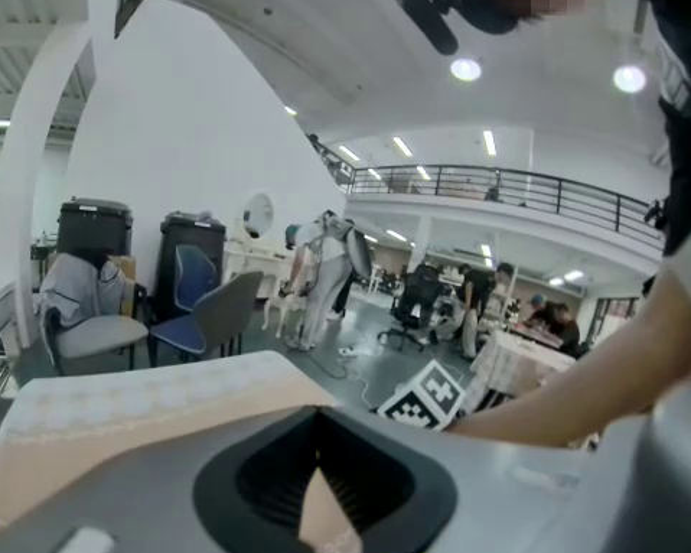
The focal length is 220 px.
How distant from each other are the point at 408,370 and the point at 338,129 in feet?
24.73

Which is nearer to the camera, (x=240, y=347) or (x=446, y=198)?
(x=240, y=347)

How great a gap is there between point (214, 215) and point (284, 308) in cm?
141.1

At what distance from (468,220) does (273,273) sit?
4.06m

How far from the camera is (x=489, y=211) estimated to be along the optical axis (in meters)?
4.06

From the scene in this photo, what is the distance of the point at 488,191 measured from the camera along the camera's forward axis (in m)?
4.52

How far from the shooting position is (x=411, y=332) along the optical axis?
340.1 cm

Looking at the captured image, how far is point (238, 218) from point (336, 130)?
20.089ft

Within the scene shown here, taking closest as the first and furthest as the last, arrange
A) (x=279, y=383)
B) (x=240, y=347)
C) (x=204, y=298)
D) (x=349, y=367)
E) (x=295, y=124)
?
(x=279, y=383) < (x=204, y=298) < (x=240, y=347) < (x=349, y=367) < (x=295, y=124)

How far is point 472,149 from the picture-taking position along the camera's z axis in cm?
623.5

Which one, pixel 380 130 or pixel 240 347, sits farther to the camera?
pixel 380 130

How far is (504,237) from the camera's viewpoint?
4.79 metres

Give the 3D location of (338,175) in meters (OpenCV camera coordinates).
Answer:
(-0.150, -2.876, 5.964)

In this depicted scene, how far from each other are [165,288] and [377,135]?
725.5 cm

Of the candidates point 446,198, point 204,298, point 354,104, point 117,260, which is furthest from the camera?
point 354,104

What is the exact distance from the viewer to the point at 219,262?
178.7 cm

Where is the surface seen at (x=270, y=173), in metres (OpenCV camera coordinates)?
(-0.988, -1.436, 2.751)

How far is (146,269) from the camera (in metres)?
1.71

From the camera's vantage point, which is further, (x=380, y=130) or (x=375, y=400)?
(x=380, y=130)

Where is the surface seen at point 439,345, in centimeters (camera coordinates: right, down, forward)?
(165.2, 116.3, 356.4)

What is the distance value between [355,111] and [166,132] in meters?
6.09

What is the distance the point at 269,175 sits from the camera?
8.991ft

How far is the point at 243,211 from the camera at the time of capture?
2.55 metres
